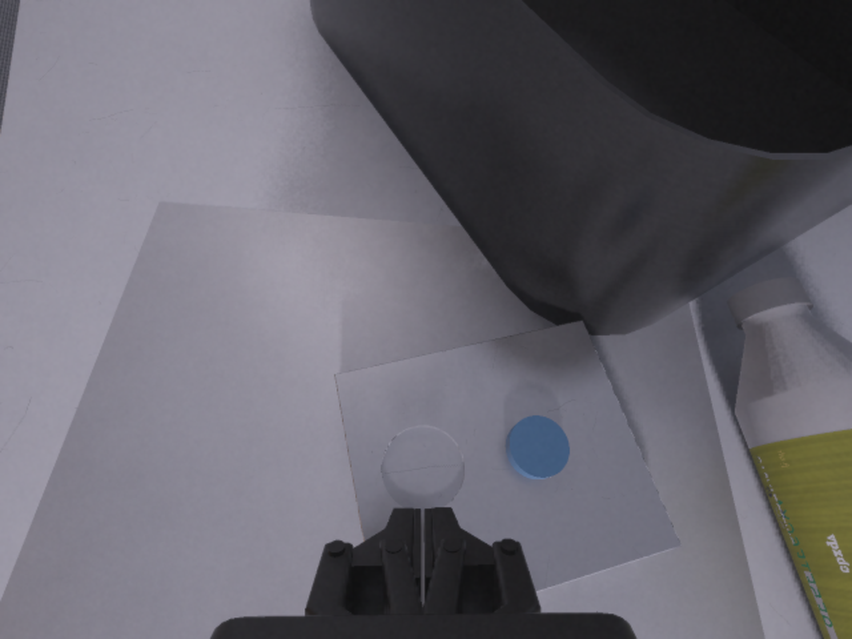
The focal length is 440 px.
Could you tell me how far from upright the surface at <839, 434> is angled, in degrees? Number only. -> 49
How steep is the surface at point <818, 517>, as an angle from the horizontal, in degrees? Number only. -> 74
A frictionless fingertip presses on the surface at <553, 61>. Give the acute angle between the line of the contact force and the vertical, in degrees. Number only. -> 90
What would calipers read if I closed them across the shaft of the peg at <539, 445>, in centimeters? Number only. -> 2.4
